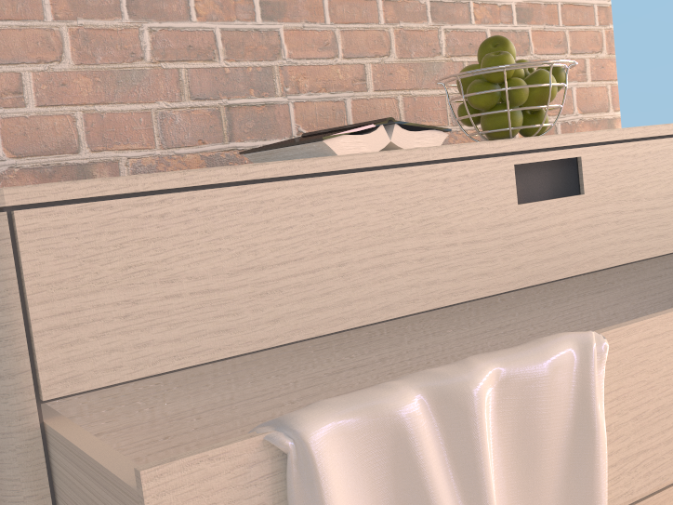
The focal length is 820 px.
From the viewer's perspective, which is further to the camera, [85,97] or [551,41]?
[551,41]

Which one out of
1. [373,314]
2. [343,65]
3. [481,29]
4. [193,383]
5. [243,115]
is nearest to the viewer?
[373,314]

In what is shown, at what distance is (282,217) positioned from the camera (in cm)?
72

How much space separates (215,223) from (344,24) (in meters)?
0.70

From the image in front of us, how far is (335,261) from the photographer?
2.47 ft

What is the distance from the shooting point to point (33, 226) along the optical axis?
2.00 ft

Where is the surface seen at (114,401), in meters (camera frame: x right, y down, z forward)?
(-0.21, 0.14, 0.79)

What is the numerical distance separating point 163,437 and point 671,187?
68 cm

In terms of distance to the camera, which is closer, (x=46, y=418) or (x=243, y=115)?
(x=46, y=418)

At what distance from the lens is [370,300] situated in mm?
774

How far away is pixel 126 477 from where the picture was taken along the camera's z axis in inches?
18.6

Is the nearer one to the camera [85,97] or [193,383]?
[193,383]

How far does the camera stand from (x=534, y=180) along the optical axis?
93 centimetres

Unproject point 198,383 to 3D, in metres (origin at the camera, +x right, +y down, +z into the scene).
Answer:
(-0.14, 0.13, 0.83)

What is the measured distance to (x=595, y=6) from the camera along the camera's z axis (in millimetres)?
1613

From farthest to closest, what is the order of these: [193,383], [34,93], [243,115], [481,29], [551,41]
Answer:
1. [551,41]
2. [481,29]
3. [243,115]
4. [34,93]
5. [193,383]

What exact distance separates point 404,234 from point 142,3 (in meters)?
0.56

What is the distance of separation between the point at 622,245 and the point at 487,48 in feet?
1.21

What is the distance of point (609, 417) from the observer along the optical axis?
0.64 meters

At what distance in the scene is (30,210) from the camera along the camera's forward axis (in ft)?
2.00

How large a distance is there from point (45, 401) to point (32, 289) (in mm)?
86

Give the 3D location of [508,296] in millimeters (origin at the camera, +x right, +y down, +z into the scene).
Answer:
(223, 57, 1062)

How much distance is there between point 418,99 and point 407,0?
6.4 inches
